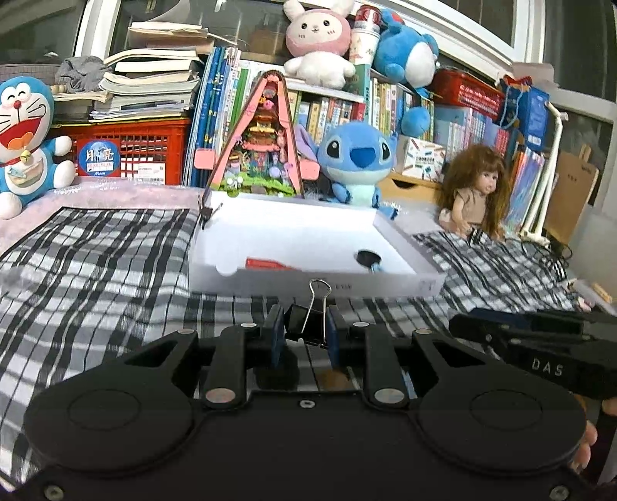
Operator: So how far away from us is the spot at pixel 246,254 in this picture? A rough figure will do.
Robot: Around 34 cm.
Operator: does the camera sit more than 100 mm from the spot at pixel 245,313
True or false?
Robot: True.
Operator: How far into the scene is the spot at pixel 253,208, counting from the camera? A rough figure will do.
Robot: Around 46 cm.
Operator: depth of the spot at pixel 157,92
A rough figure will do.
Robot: Around 42 cm.
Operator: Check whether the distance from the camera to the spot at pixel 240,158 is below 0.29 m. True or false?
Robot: False.
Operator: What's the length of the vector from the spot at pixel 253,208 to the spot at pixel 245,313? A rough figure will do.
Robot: Around 24 cm.
